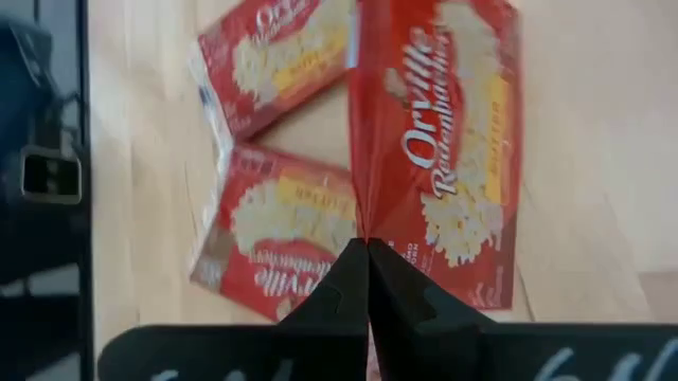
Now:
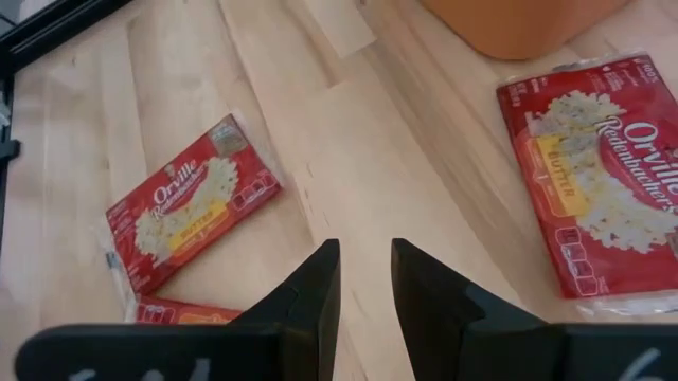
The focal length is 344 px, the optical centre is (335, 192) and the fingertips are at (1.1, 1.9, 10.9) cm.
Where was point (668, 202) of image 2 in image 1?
out of view
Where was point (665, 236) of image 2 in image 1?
out of view
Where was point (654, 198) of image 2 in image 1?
out of view
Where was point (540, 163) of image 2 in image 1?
out of view
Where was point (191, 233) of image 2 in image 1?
[304, 69]
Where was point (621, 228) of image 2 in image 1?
out of view
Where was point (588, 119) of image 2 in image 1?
out of view
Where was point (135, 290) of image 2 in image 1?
[232, 134]
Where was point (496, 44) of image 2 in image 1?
out of view
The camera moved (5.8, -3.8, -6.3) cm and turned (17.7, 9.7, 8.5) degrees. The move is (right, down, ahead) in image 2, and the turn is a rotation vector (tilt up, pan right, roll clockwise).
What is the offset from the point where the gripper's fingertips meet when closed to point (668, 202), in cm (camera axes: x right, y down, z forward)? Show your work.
In image 1: out of view, so can't triangulate
Depth by eye ≈ 20.6 cm
Right of the camera ≈ 20.2 cm
Down from the camera ≈ 0.6 cm
Offset = (right, down, depth) - fingertips = (20.2, 0.6, 20.6) - (1.1, 1.9, 10.9) = (19.1, -1.3, 9.7) cm
Would the fingertips close on that exact spot? no
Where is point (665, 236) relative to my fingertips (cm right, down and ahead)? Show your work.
In image 1: out of view, so can't triangulate
Depth by eye ≈ 20.1 cm
Right of the camera ≈ 19.5 cm
Down from the camera ≈ 2.6 cm
Offset = (right, down, depth) - fingertips = (19.5, 2.6, 20.1) - (1.1, 1.9, 10.9) = (18.4, 0.7, 9.2) cm
Would the fingertips close on that exact spot? no
